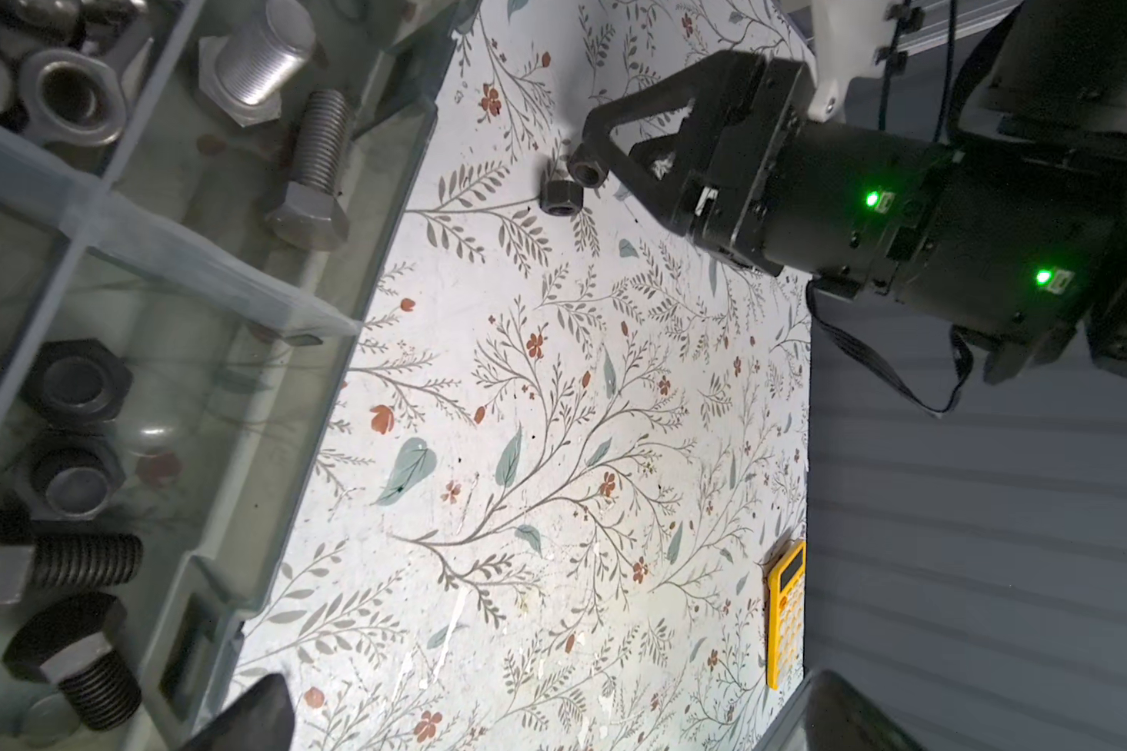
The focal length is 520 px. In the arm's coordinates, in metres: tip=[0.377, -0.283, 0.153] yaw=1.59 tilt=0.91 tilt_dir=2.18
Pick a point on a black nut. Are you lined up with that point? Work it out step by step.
Black nut: at (78, 382)
Where the gripper would land if lowered vertically: (264, 556)
Error right in the picture ≈ -0.052 m
Error up in the picture ≈ 0.057 m
Picture right, in the arm's axes = (cos(yaw), sin(yaw)) = (cos(1.59), sin(1.59)) = (-0.019, 1.000)
Picture up, in the arm's axes = (-sin(yaw), cos(yaw)) = (-1.000, -0.019)
Move = error right × picture right + error up × picture up = -0.052 × (-0.019, 1.000) + 0.057 × (-1.000, -0.019) = (-0.056, -0.053) m
Target = tip + move = (0.377, -0.283) + (-0.056, -0.053) = (0.321, -0.336) m
Distance to move = √((-0.056)² + (-0.053)²) = 0.077 m
Lined up (within 0.02 m)? 0.077 ≥ 0.02, so no
